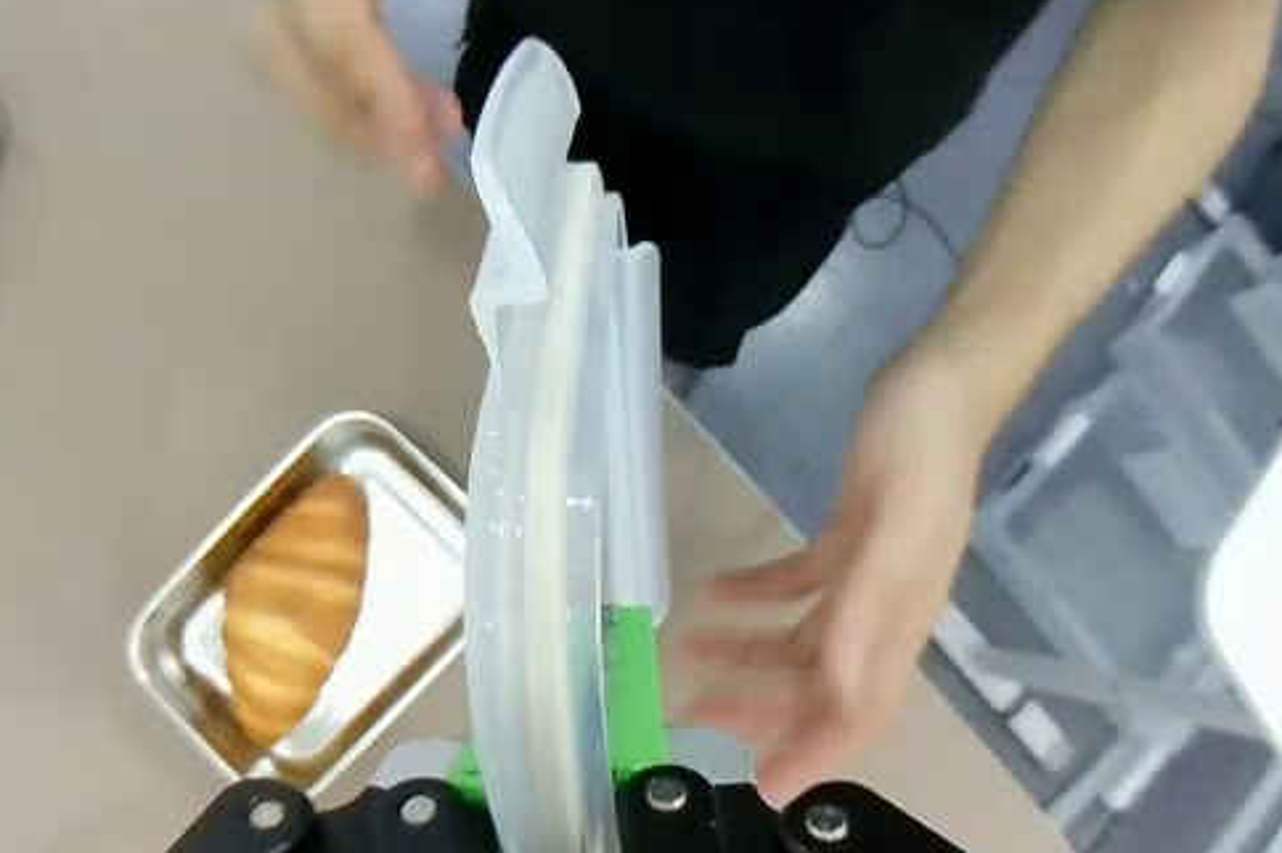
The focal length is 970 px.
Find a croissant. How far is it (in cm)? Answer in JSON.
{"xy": [295, 586], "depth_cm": 46.5}
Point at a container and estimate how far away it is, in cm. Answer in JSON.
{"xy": [406, 639], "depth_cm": 51.4}
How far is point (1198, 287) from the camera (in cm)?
153.7
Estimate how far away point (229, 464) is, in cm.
51.3
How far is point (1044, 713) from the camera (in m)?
1.446
